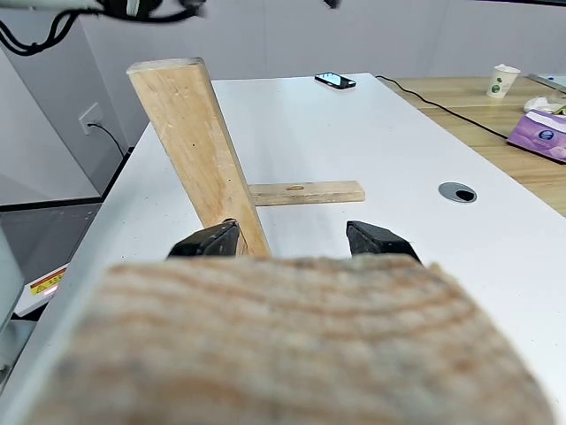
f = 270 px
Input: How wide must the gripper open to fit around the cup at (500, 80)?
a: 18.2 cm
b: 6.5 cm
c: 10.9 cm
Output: b
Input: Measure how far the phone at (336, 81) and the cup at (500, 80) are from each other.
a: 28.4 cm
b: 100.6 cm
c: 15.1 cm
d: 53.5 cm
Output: d
